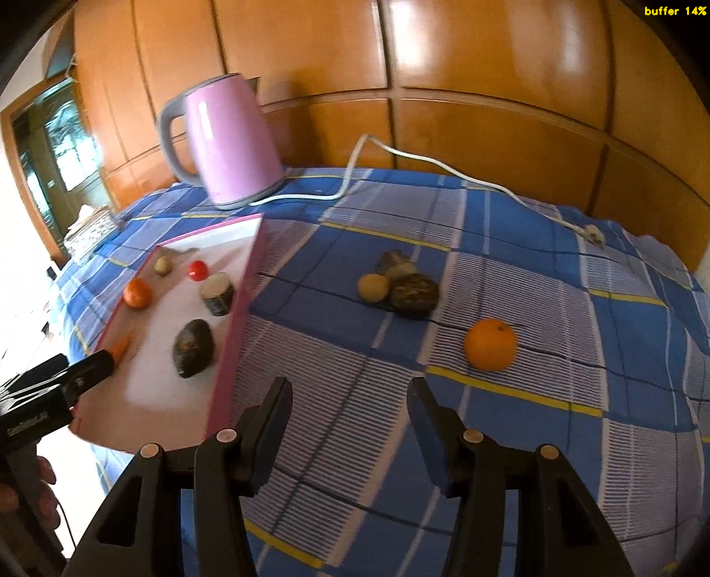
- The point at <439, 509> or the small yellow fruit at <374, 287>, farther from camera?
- the small yellow fruit at <374, 287>
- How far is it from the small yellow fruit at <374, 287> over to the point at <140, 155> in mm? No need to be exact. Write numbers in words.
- one thousand one hundred ten millimetres
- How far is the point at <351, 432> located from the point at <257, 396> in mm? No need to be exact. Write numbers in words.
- seventy-five millimetres
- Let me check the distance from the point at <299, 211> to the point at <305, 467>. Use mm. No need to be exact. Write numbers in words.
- three hundred thirty millimetres
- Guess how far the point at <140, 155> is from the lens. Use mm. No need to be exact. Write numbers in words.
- six hundred ninety-five millimetres
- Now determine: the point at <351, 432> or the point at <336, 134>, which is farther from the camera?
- the point at <336, 134>
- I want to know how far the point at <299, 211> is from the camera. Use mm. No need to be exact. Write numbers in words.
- three hundred seventy millimetres
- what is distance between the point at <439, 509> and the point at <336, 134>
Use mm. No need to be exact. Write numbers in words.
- five hundred seventy-five millimetres
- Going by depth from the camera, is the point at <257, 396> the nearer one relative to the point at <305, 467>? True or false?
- false
